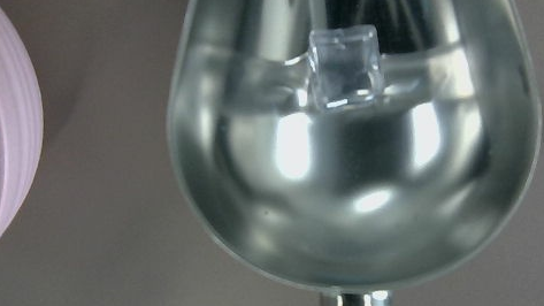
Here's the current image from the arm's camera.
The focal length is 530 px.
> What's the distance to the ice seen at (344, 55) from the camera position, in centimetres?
It's about 15.5 centimetres away.
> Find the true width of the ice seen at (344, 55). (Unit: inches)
Roughly 0.8 inches.
